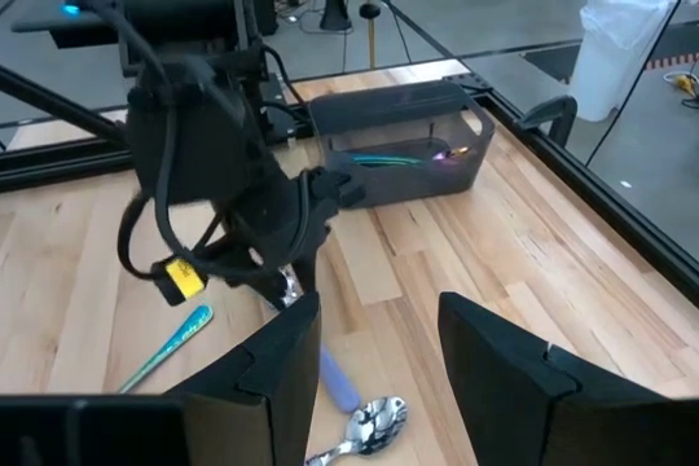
[INFO] gap fingertips the silver spoon: 22.7 centimeters.
[INFO] end effector to the pale lilac handle axial: 17.9 centimeters.
[INFO] the pale lilac handle in-plane end effector correction: 1.6 centimeters left and 17.7 centimeters down.
